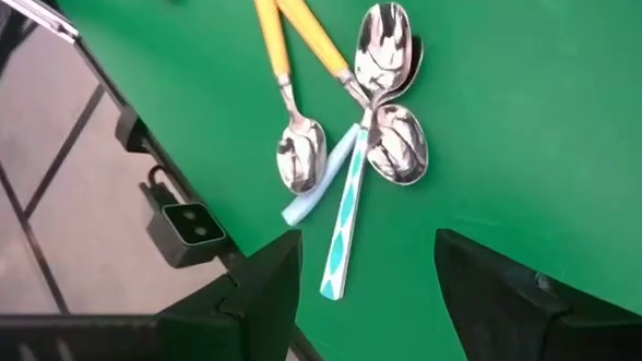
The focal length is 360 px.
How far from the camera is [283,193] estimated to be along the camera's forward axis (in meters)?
0.280

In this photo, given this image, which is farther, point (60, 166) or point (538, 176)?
point (60, 166)

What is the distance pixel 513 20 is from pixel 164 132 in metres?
0.304

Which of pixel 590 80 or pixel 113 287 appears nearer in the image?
pixel 590 80

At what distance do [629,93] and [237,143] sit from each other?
0.266m

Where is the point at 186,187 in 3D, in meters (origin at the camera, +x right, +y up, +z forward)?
(-0.124, -0.006, 0.330)

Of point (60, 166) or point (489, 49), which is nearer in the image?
point (489, 49)

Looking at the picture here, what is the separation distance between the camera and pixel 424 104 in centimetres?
23.3

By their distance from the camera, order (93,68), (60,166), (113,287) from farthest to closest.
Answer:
(60,166)
(113,287)
(93,68)

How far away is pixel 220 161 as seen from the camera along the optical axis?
312 mm

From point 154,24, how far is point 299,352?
1.104 feet

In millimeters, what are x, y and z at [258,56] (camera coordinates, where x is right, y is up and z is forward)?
(-52, 104, 297)

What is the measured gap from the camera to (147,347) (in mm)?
36

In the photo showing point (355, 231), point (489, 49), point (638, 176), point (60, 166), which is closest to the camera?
point (638, 176)

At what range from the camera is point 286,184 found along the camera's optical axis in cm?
25.9

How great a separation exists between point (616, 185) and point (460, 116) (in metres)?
0.092

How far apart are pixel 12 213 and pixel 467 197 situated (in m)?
2.655

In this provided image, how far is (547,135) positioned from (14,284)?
271.2 cm

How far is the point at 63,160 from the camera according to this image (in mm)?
1842

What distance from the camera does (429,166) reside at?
0.230 m

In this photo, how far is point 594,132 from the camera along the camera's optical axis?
0.190 meters

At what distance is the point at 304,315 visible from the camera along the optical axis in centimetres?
26.8

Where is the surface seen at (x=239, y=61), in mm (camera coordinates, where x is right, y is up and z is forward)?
(-69, 102, 305)
